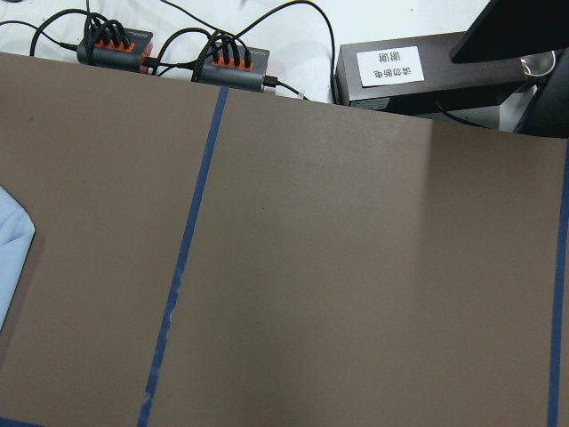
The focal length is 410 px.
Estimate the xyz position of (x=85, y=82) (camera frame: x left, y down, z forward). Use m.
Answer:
(0.239, -0.155, 0.490)

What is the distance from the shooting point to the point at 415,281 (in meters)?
0.437

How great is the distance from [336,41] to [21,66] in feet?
1.375

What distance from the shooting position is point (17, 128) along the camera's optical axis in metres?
0.480

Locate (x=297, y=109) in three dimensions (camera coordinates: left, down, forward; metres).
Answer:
(-0.014, -0.119, 0.479)

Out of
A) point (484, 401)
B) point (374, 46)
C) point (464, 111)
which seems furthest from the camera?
point (464, 111)

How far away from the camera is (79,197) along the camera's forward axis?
462 millimetres

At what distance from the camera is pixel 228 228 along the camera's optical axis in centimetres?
45.2

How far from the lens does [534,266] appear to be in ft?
1.438

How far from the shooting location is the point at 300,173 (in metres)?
0.463

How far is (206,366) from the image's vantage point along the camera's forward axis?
1.382 feet

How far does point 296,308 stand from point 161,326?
0.468 ft

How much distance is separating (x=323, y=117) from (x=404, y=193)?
12.7 cm

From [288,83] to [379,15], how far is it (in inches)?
6.95

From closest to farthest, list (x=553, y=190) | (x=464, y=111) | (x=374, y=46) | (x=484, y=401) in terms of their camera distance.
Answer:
(x=484, y=401) → (x=553, y=190) → (x=374, y=46) → (x=464, y=111)

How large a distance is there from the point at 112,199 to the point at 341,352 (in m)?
0.300

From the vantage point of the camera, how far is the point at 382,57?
53.0 cm

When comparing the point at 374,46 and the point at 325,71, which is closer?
the point at 374,46

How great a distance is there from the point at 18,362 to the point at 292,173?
1.151 feet

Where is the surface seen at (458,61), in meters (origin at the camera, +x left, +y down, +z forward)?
(-0.192, -0.167, 0.457)

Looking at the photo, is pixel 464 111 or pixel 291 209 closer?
pixel 291 209

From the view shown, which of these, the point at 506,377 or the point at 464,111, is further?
the point at 464,111

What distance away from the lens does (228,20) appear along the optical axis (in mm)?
621
